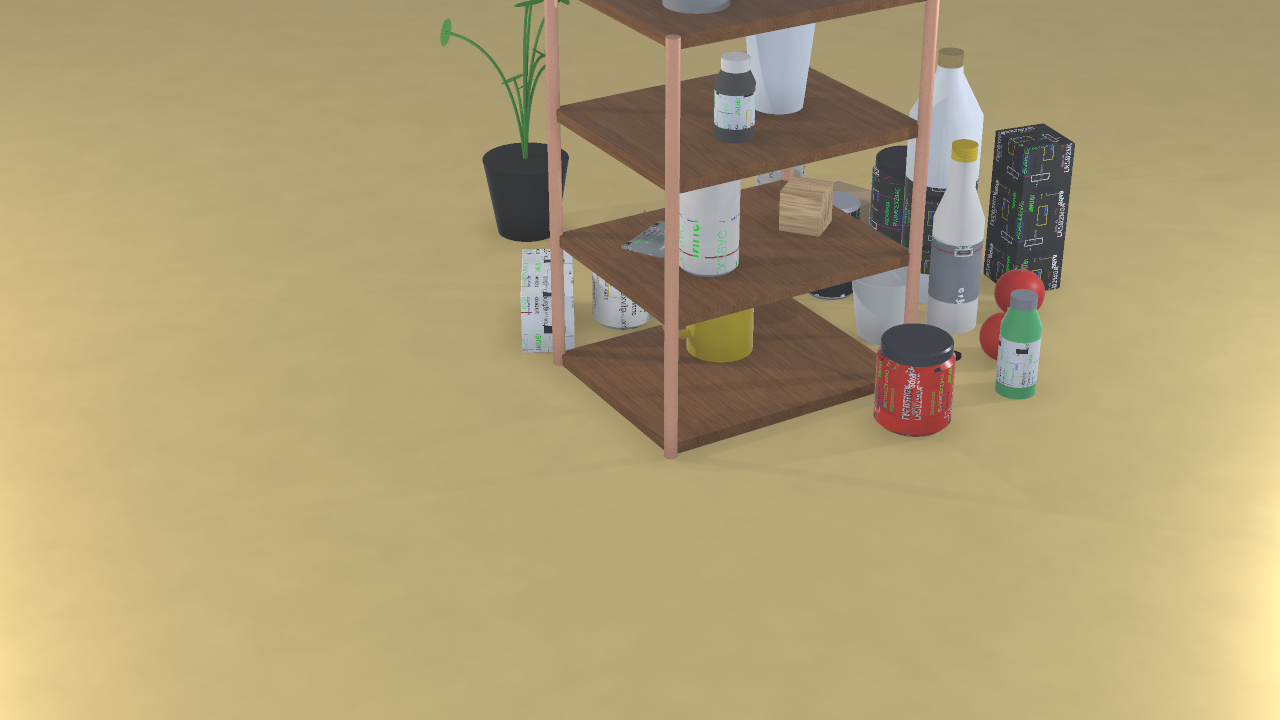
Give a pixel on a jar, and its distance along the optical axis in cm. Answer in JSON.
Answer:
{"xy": [914, 380], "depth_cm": 209.9}

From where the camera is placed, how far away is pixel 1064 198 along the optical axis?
2.40m

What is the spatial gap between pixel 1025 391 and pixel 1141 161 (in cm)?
76.6

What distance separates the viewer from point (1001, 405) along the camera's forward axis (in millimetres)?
2199

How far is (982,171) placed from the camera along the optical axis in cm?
280.6

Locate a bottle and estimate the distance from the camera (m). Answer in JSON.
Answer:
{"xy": [957, 246], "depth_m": 2.302}

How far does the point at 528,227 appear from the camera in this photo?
2580 mm

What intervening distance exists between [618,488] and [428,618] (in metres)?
0.29

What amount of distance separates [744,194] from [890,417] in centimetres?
34.8

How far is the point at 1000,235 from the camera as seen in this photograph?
2.44 m

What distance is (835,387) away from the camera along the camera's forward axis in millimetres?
2208

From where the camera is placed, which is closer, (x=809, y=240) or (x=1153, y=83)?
(x=809, y=240)

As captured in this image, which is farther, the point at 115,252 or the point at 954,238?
the point at 115,252

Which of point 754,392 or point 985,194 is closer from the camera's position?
point 754,392

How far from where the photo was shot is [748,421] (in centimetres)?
214.1

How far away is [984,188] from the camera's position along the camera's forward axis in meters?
2.75

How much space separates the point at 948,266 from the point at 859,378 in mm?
196

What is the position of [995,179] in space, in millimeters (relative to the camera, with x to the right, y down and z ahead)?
(440, -223, 2433)

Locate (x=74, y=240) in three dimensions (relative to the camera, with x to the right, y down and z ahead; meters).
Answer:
(-0.747, -0.158, 2.600)
